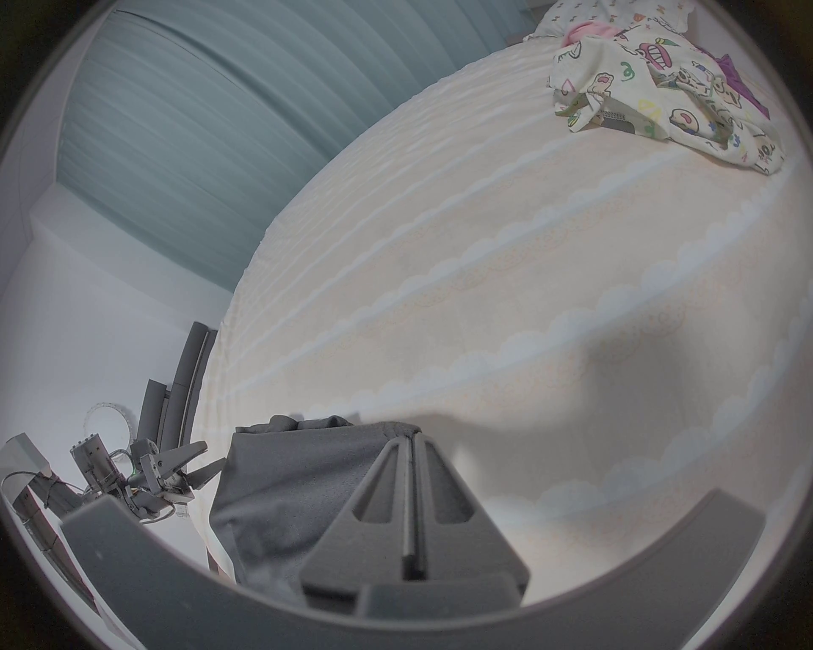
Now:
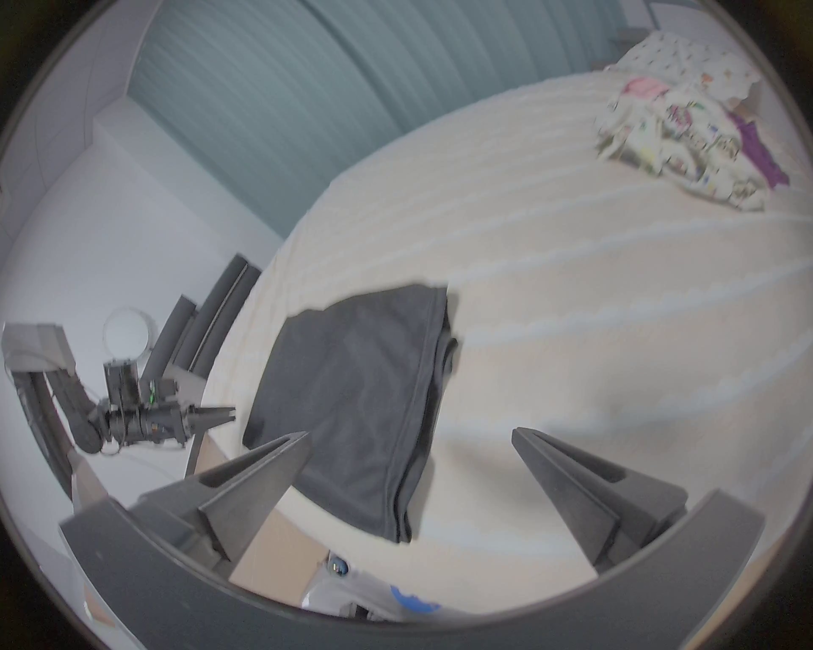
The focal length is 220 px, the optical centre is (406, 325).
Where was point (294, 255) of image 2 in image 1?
[233, 331]
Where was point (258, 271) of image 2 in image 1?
[221, 336]
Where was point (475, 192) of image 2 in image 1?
[405, 222]
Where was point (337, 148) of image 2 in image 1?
[269, 191]
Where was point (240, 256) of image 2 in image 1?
[198, 323]
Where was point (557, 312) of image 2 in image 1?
[586, 480]
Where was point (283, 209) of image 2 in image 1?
[231, 266]
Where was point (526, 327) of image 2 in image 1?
[529, 515]
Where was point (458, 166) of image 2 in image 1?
[382, 187]
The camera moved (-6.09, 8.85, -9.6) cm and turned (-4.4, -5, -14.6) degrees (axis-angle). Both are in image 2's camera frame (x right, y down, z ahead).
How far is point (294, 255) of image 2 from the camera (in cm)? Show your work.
Same point in image 1: (233, 331)
Lens distortion: too large to triangulate
Depth by eye ≈ 66.8 cm
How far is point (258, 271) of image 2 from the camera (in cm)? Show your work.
Same point in image 1: (221, 336)
Lens distortion: too large to triangulate
Depth by eye ≈ 193.3 cm
